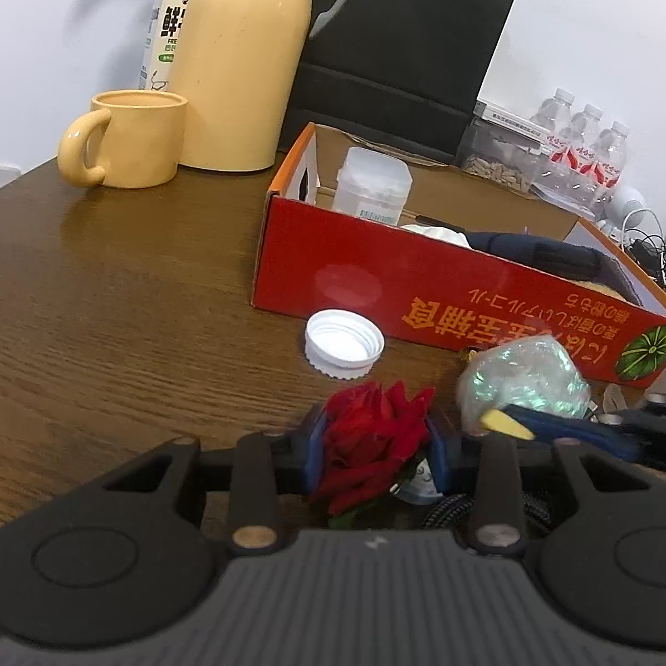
**Question:** If this photo were rotated 180 degrees, which side would the milk carton at (x=167, y=26) be on, left or right?
A. right B. left
**Answer:** A

**Question:** Suppose an object were set at the exact midpoint of the yellow mug at (x=131, y=140) and the crumpled shiny wrapper at (x=527, y=382). Would it show up left of the yellow mug at (x=131, y=140) in the image?
A. no B. yes
**Answer:** A

**Question:** Imagine wiping the image blank with a sideways stroke beginning at the right border. Does the milk carton at (x=167, y=26) vanish ahead of the centre point?
A. yes B. no
**Answer:** B

**Question:** In a frame centered on the yellow mug at (x=131, y=140) with image x pointing right, is the x coordinate of the yellow thermos jug at (x=245, y=54) positive or negative?
A. negative B. positive
**Answer:** B

